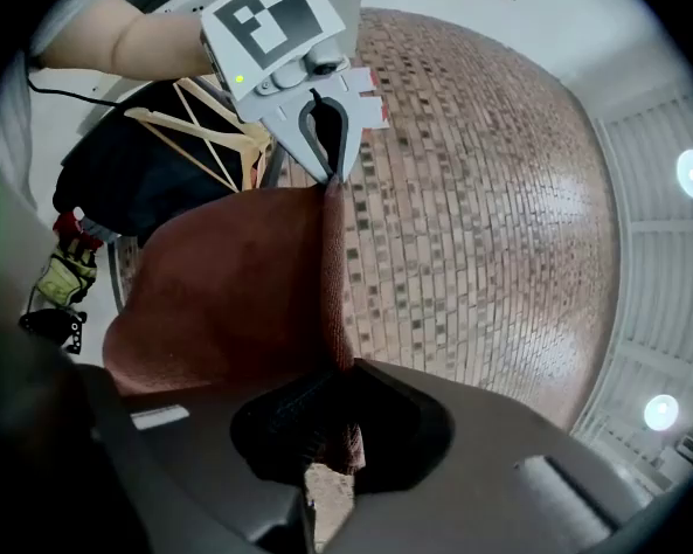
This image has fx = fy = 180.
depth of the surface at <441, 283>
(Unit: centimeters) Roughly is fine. 72 cm
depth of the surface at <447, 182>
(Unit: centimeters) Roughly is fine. 67 cm
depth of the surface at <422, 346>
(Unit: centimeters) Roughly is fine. 76 cm
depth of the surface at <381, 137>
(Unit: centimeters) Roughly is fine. 65 cm
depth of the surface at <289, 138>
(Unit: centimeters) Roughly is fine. 13 cm
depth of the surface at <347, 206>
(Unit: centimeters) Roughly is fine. 69 cm
